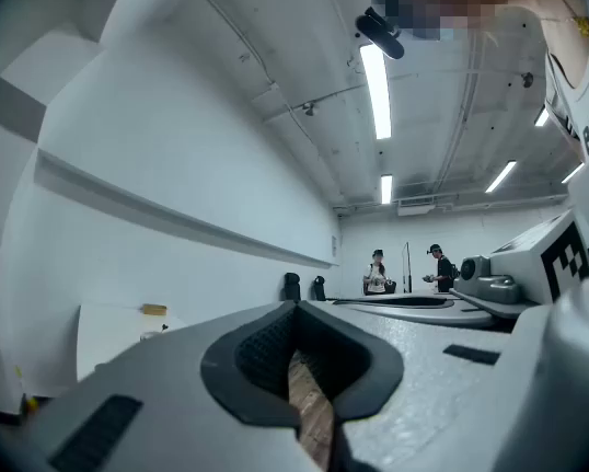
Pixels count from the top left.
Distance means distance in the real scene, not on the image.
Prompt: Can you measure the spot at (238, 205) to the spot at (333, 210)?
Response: 3.59m

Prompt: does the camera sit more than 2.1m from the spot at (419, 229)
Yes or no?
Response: Yes

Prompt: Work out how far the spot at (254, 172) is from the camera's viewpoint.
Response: 1.82m

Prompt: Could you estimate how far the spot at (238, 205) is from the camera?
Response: 1.59m

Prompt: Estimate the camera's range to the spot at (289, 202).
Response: 2.52m

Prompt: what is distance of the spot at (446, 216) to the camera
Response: 3.80m

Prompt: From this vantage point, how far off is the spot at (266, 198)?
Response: 2.02m

